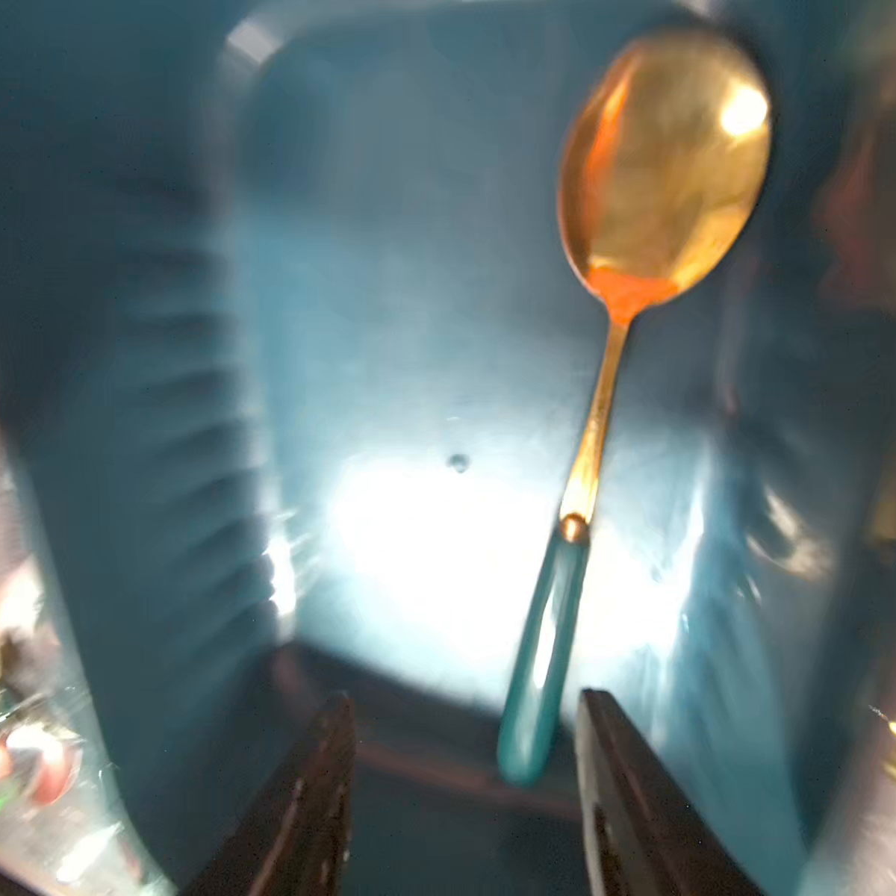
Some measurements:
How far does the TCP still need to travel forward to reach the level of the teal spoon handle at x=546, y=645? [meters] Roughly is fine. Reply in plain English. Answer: Along the gripper's pointing direction, the teal spoon handle at x=546, y=645 lies ahead of the fingertips by 0.05 m.
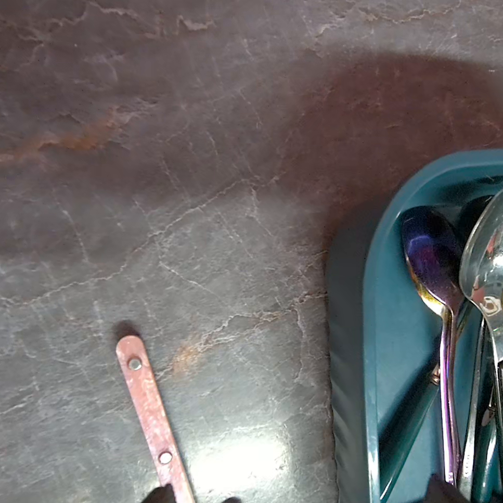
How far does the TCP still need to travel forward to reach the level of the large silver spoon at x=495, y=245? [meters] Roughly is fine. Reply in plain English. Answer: Along the gripper's pointing direction, the large silver spoon at x=495, y=245 lies ahead of the fingertips by 0.11 m.
